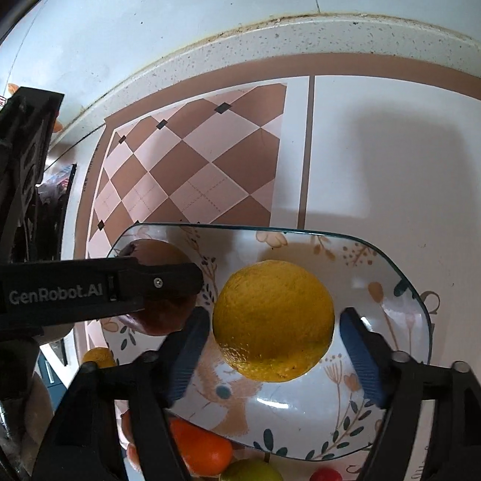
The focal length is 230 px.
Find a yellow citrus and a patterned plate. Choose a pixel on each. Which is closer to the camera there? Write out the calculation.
Yellow citrus: pixel (274, 314), depth ≈ 9.0 cm
Patterned plate: pixel (317, 416), depth ≈ 13.0 cm
Compare the depths: 9.0 < 13.0
Closer to the camera: yellow citrus
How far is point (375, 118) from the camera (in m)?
0.140
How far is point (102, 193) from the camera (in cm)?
23.5
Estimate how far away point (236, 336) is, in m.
0.092
